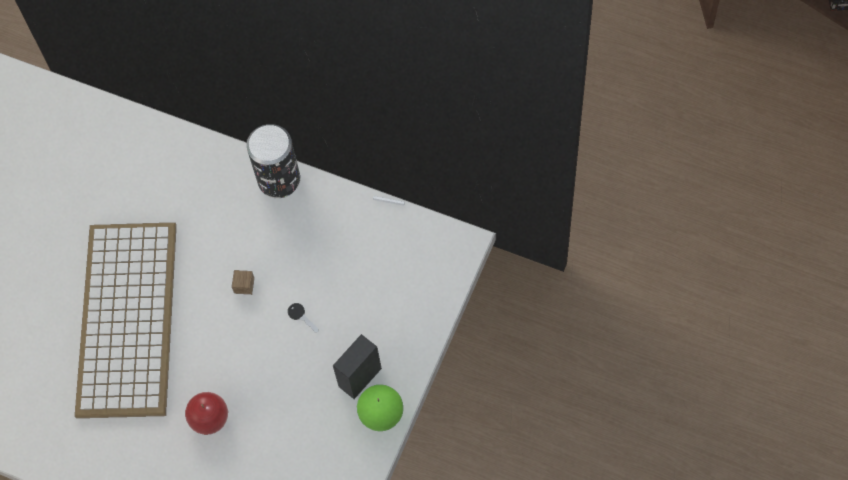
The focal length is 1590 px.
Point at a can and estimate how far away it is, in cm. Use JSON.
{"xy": [273, 161], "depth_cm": 230.3}
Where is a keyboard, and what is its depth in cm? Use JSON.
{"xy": [126, 321], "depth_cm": 232.6}
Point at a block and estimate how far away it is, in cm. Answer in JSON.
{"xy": [243, 282], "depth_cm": 232.9}
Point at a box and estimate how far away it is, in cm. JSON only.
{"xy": [357, 366], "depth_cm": 219.8}
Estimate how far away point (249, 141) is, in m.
2.317
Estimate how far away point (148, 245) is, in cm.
237.1
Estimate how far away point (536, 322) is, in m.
3.294
